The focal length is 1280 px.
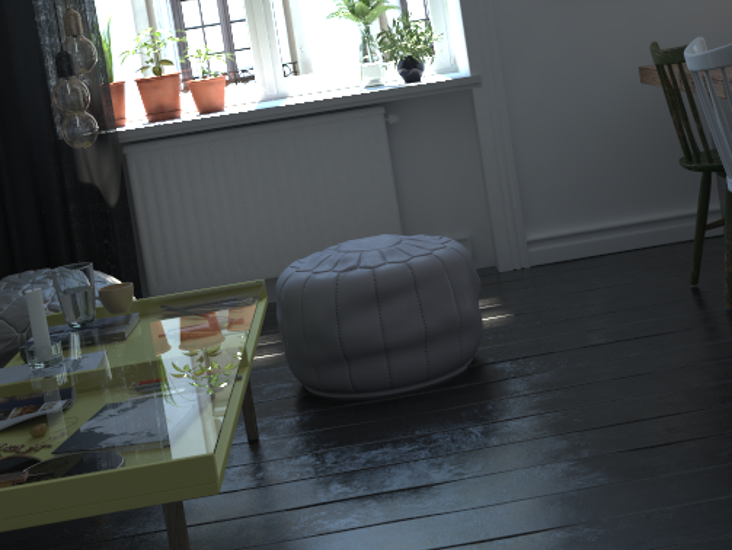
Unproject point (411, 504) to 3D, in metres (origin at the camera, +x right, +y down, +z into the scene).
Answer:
(0.10, 0.48, 2.83)

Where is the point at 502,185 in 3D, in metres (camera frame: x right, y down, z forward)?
(0.53, -0.34, 4.91)

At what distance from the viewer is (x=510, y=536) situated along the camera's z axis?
2581mm

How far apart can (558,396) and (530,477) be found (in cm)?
55

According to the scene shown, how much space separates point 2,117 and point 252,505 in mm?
2300

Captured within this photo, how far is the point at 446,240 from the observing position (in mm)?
3821

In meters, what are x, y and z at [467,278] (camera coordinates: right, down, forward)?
(0.29, 0.01, 3.70)

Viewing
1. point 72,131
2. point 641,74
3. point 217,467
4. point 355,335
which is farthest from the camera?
point 641,74

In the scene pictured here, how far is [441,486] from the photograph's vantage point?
2898mm

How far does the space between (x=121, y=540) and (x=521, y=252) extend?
7.98 feet

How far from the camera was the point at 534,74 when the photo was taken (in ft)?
15.9

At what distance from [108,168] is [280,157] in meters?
0.64

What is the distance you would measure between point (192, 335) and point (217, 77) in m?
4.25

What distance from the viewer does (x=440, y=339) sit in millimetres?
3629

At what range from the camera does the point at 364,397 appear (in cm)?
365

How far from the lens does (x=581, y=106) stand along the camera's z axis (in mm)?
4884

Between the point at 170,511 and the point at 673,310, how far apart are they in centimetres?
226

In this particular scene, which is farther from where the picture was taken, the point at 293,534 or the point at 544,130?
the point at 544,130

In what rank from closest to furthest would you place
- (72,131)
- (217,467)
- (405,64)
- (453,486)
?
(217,467), (72,131), (453,486), (405,64)

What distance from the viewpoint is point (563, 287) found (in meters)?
4.55

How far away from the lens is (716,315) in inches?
152

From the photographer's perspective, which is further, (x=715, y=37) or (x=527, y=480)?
(x=715, y=37)

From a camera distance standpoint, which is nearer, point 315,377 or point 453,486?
point 453,486
